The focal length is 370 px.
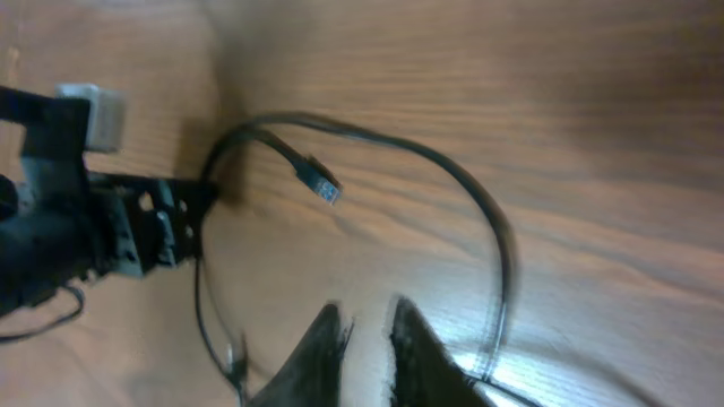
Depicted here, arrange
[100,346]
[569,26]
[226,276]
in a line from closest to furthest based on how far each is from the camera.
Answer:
1. [569,26]
2. [226,276]
3. [100,346]

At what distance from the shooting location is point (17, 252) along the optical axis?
0.20 metres

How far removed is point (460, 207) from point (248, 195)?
184mm

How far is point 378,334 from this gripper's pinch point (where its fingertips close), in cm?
15.7

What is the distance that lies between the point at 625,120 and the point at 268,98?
0.805 feet

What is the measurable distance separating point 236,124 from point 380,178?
15.5cm

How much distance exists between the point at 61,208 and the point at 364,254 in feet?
0.66

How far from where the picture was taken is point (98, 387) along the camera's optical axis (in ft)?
1.48

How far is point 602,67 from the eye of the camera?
0.18m

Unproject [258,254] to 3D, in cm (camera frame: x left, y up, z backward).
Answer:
(8.3, -4.4, -30.5)

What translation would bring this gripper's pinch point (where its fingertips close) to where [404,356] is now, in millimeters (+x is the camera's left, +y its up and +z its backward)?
(-9, 6, 27)

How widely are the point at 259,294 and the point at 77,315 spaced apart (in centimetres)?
35.8

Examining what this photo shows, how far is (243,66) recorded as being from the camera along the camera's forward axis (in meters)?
0.32

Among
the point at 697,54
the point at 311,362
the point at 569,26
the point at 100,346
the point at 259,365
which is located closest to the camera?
the point at 311,362

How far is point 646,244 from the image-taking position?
6.63 inches

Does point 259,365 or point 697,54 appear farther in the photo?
point 259,365

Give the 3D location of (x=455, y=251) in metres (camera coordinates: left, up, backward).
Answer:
(-0.057, -0.029, -0.217)

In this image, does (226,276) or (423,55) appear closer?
(423,55)

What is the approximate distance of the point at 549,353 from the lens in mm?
188

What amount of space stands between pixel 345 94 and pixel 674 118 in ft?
0.61

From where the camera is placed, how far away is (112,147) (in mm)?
251

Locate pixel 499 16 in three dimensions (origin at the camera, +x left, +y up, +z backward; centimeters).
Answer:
(-8.0, 10.6, -20.8)

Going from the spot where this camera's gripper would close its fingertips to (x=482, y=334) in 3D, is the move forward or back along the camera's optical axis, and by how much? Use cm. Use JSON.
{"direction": "forward", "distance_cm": 11.2}

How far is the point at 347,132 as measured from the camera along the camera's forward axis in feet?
0.86

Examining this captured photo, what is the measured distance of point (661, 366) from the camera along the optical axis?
6.47 inches

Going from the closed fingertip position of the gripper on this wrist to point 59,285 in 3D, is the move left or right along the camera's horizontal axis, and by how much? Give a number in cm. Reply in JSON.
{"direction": "left", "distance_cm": 18.4}

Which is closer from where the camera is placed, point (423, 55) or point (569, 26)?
point (569, 26)
